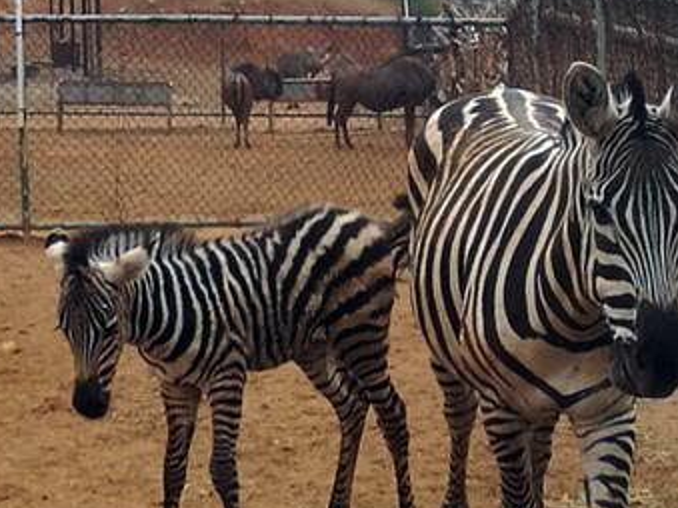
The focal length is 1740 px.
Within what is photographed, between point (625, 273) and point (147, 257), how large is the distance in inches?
98.8

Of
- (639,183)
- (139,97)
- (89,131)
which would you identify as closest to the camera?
(639,183)

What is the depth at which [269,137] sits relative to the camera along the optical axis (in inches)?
949

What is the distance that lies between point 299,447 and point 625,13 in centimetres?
402

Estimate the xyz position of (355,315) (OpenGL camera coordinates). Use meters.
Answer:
(0.06, -0.24, -6.95)

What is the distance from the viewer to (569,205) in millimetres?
4896

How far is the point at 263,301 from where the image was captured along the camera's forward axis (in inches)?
269

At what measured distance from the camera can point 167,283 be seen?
6602 millimetres

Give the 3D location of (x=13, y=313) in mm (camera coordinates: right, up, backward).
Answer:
(-2165, -392, -11673)

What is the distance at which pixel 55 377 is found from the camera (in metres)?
9.98

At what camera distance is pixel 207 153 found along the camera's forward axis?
21628 mm

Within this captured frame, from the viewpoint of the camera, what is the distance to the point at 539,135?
6.30 m

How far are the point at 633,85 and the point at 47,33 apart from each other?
116ft

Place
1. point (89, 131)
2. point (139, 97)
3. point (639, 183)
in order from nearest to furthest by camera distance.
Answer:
point (639, 183) → point (89, 131) → point (139, 97)

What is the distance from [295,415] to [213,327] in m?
2.65

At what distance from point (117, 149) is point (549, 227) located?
54.5 feet

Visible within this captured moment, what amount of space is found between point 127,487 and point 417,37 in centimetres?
2812

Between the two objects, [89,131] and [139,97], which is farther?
[139,97]

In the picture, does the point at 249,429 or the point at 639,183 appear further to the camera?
the point at 249,429

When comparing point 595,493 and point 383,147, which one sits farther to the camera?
point 383,147

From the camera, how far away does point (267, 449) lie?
8.47 m

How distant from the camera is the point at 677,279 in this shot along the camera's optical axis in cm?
441

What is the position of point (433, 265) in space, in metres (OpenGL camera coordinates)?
(0.33, -0.04, -6.05)
